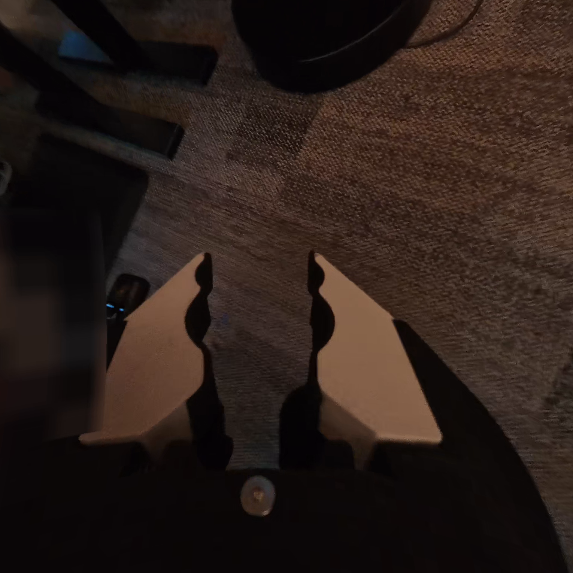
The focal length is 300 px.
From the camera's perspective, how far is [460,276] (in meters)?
0.490

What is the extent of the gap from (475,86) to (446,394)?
62.0 centimetres

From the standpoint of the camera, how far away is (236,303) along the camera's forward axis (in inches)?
23.59

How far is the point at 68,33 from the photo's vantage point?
840 millimetres

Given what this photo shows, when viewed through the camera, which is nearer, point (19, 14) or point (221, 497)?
point (221, 497)

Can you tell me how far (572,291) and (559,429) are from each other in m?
0.188

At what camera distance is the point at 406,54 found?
1.815 ft

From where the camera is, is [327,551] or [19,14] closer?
[327,551]

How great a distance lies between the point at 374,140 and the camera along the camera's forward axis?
0.553 m

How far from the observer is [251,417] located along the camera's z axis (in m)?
0.563

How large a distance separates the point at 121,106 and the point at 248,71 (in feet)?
1.190

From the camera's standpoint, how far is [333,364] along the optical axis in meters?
0.079

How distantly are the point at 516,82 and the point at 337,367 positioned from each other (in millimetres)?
634

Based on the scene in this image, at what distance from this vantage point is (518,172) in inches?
19.03

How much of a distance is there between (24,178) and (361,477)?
3.887ft

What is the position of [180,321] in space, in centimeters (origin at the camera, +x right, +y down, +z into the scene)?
(-3.3, 1.1, 9.0)

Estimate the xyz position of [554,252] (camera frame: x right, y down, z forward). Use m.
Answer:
(0.376, -0.046, 0.460)

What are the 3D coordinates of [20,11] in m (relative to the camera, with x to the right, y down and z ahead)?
(-0.915, -0.939, 0.971)

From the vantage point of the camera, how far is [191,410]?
67 millimetres

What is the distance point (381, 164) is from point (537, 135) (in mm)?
216
